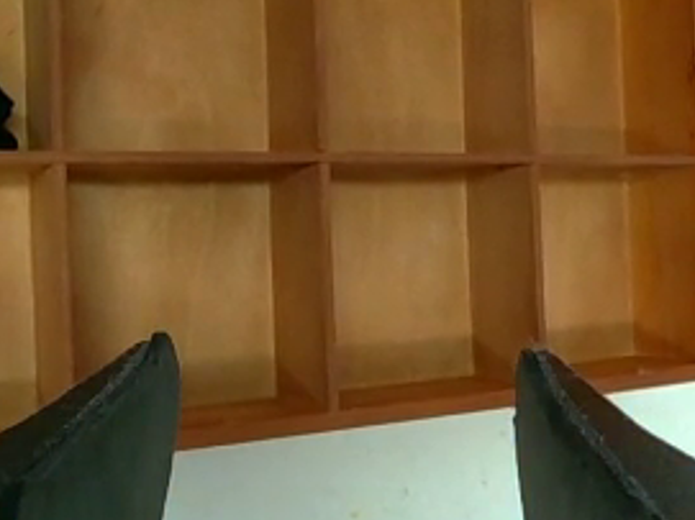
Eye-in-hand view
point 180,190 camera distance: 35cm
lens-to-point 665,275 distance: 42cm
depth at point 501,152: 36cm
